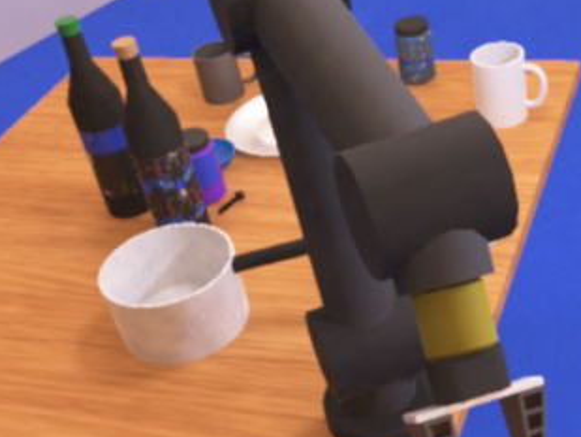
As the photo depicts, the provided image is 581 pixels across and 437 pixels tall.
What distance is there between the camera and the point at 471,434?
2334 millimetres

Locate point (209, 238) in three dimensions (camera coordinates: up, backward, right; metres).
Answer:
(-0.027, -1.360, -0.104)

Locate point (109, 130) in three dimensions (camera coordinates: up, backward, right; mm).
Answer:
(122, -1512, -254)

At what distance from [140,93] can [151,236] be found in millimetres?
186

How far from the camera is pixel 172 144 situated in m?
1.410

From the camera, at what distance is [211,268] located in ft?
4.572

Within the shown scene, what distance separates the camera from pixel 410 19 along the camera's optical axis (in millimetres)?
1734

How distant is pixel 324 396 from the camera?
3.715 ft

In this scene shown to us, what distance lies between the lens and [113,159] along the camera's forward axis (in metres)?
1.534

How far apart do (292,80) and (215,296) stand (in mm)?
451

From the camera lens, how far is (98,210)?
1629mm

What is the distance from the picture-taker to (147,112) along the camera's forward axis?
1.386 metres

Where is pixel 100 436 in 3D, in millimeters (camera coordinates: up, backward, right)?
(-253, -1205, -220)

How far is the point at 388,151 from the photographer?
0.746m

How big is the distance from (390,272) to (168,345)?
1.877ft
